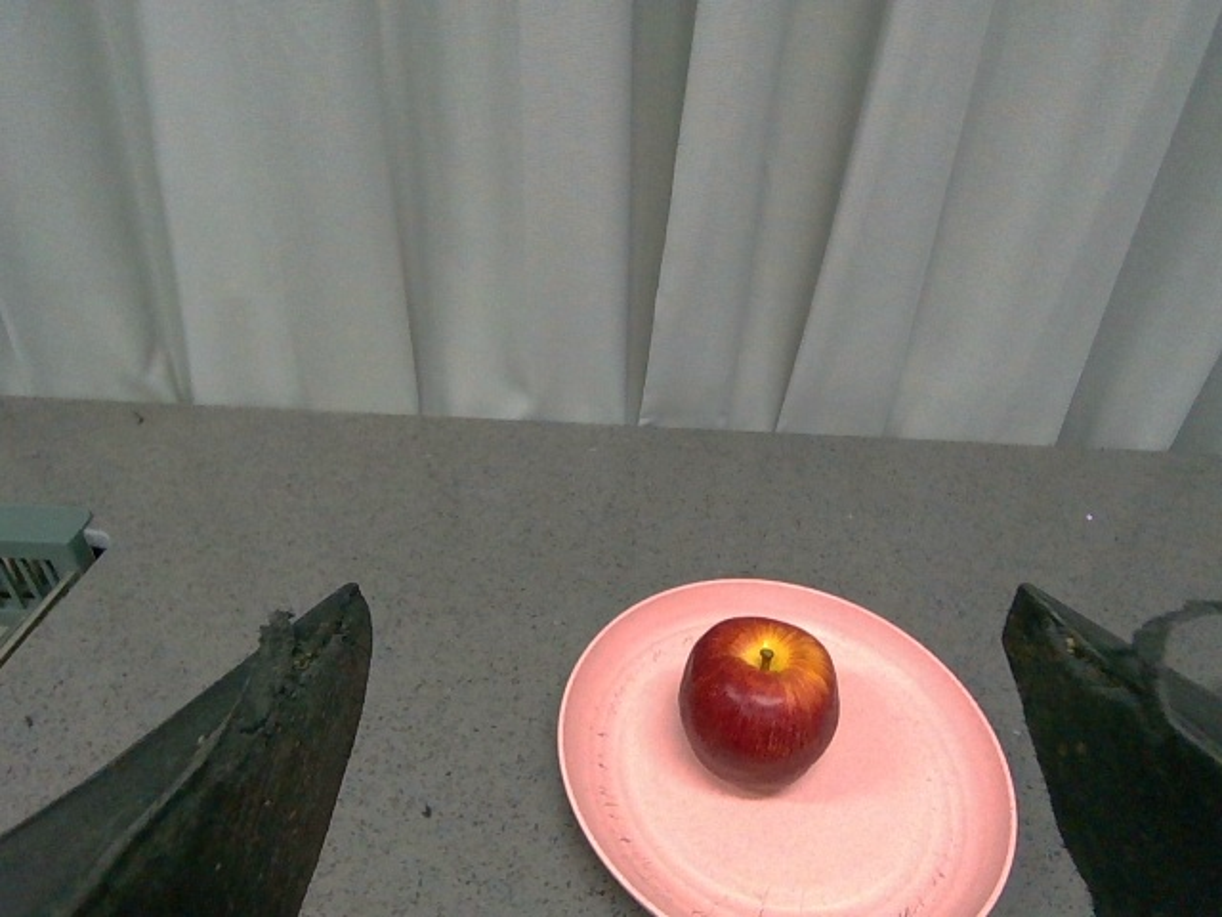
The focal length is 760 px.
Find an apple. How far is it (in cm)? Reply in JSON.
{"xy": [757, 688], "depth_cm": 35.3}
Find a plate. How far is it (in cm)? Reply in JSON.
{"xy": [898, 826], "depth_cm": 37.6}
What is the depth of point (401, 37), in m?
0.546
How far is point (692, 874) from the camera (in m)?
0.350
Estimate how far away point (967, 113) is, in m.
0.565
